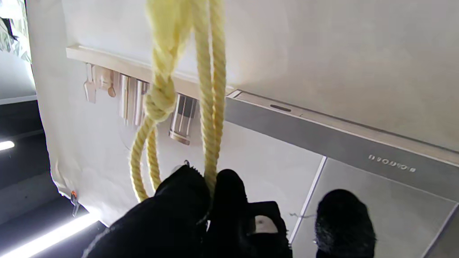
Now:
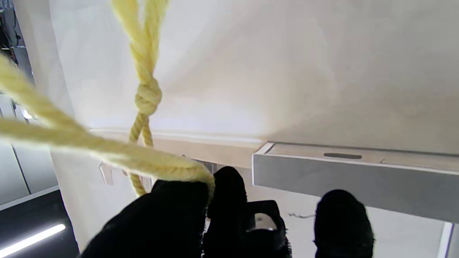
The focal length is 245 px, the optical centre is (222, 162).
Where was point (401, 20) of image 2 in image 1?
[329, 30]
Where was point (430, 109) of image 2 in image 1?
[331, 88]
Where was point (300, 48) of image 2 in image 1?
[270, 28]
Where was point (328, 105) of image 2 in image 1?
[279, 72]
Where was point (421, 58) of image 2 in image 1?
[333, 56]
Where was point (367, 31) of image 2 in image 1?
[311, 30]
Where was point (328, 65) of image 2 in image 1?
[284, 45]
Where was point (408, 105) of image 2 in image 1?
[321, 83]
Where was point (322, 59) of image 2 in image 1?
[282, 40]
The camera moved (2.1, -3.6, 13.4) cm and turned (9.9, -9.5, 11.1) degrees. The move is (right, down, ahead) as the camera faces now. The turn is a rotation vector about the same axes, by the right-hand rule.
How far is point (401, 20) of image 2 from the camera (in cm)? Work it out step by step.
In image 1: (329, 30)
Lens distortion: small
Corrected for the turn = (329, 30) rotated by (-9.9, 9.5, -11.1) degrees = (345, 51)
Shift in x = 345 − 401 = -56 px
Pixels from centre = 345 − 222 = 123 px
Depth = (focal length × move right − pixels from centre × move ahead) ÷ shift = (245 × 2.1 − 123 × 13.4) ÷ (-56) = (514.5 − 1648.2) ÷ (-56) = -1133.7 ÷ (-56) = 20.2 cm
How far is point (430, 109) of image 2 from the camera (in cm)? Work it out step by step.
In image 1: (331, 88)
Lens distortion: small
Corrected for the turn = (331, 88) rotated by (-9.9, 9.5, -11.1) degrees = (364, 104)
Shift in x = 364 − 430 = -66 px
Pixels from centre = 364 − 222 = 142 px
Depth = (focal length × move right − pixels from centre × move ahead) ÷ shift = (245 × 2.1 − 142 × 13.4) ÷ (-66) = (514.5 − 1902.8) ÷ (-66) = -1388.3 ÷ (-66) = 21.0 cm
